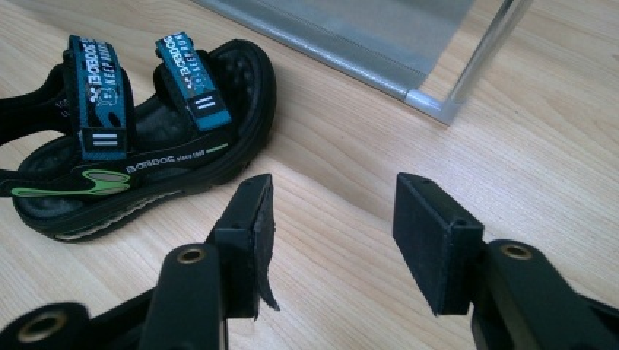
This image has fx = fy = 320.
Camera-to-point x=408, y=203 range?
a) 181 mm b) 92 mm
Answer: b
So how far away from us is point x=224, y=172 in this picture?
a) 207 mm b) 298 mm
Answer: a
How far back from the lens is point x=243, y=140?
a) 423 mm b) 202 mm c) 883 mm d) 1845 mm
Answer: b
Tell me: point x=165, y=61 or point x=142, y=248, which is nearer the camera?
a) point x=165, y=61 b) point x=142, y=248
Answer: a
